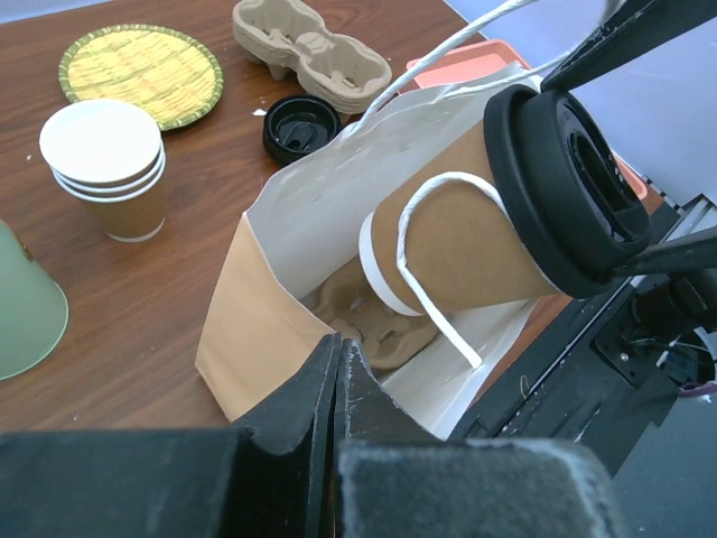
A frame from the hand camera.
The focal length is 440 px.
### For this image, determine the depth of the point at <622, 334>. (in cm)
53.4 cm

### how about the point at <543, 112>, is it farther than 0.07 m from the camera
Yes

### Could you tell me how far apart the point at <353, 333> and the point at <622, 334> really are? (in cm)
35.2 cm

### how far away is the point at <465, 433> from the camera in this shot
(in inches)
17.4 in

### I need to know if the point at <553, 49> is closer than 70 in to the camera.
Yes

